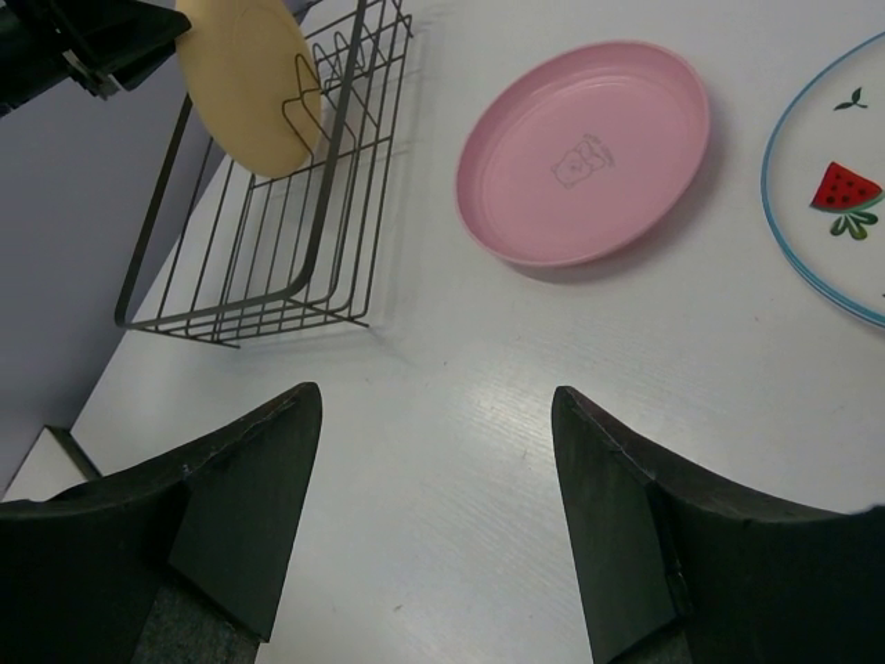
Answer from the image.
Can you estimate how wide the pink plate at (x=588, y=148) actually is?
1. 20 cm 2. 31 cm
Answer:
1.
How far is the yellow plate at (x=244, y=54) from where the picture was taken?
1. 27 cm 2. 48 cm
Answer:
2.
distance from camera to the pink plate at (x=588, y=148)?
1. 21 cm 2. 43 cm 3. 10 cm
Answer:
2.
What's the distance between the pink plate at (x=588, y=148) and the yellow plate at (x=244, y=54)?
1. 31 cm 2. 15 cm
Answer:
1.
